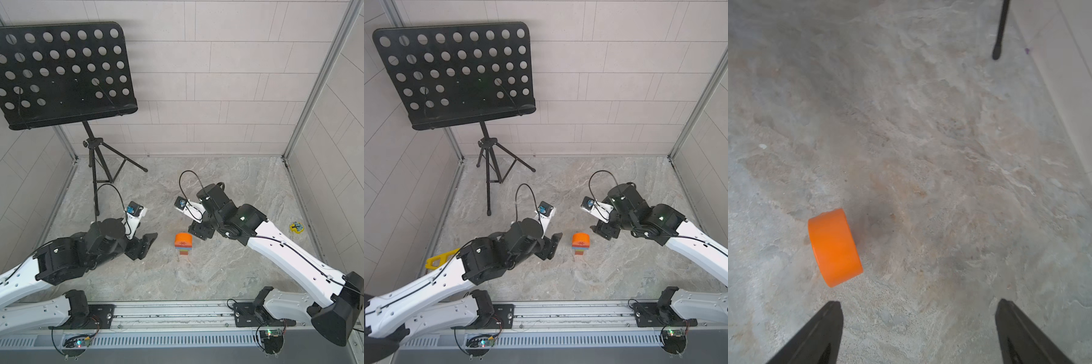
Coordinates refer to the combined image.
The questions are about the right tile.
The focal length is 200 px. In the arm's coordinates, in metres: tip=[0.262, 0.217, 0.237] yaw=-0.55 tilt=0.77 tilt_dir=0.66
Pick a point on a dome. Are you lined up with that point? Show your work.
Dome: at (834, 247)
Going straight down, the gripper lands at: (869, 267)
Offset right in the image: about -0.045 m
Offset up in the image: about 0.025 m
Image right, in the arm's axes = (cos(yaw), sin(yaw)) = (cos(-0.55), sin(-0.55)) = (0.853, -0.523)
Image up, in the arm's axes = (-sin(yaw), cos(yaw)) = (0.523, 0.853)
Move = offset right * image right + offset up * image up = -0.045 * (0.853, -0.523) + 0.025 * (0.523, 0.853) = (-0.025, 0.045) m
Goal = tip + move = (0.262, 0.217) + (-0.025, 0.045) = (0.237, 0.262) m
Distance to move = sqrt((-0.025)^2 + 0.045^2) = 0.051 m
Lined up (within 0.02 m)? 0.051 >= 0.02, so no
